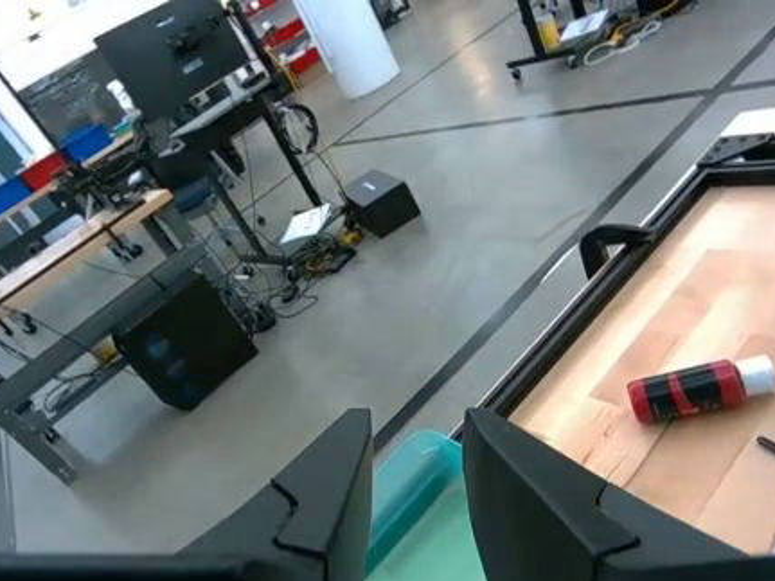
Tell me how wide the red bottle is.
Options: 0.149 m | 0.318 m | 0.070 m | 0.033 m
0.033 m
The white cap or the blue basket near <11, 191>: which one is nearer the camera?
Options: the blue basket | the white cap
the white cap
